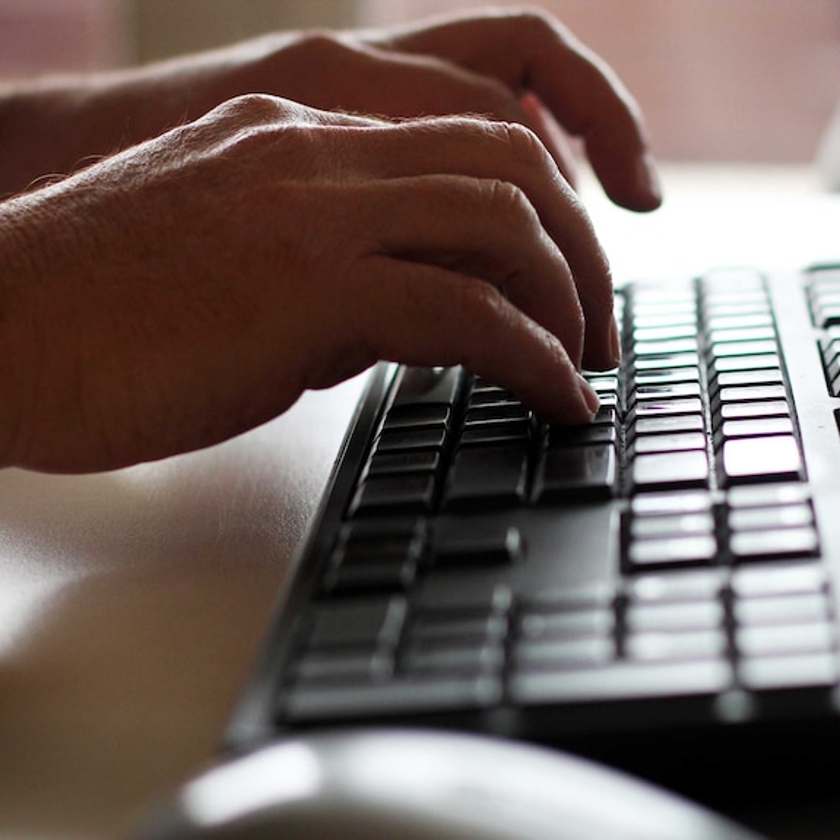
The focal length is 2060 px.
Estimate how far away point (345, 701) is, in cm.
36.4
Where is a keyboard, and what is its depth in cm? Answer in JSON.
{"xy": [685, 555], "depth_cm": 39.5}
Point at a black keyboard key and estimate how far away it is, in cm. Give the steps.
Position in the image: (621, 681)
Opposite edges: (510, 690), (732, 675)
Apparent size = √((732 − 510)² + (690 − 675)²) = 223 px
Real size ≈ 3.9 cm
Depth = focal length × real size / apparent size = 2060 × 3.9 / 223 = 36.0 cm
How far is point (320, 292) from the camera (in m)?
0.48
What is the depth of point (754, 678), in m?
0.35
